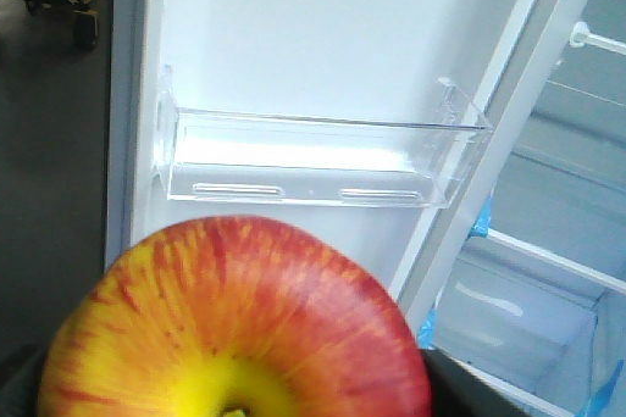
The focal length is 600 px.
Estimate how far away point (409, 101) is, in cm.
59.3
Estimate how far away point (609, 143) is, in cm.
101.9
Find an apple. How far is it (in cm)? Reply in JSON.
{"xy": [234, 387], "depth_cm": 9.8}
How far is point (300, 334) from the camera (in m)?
0.10
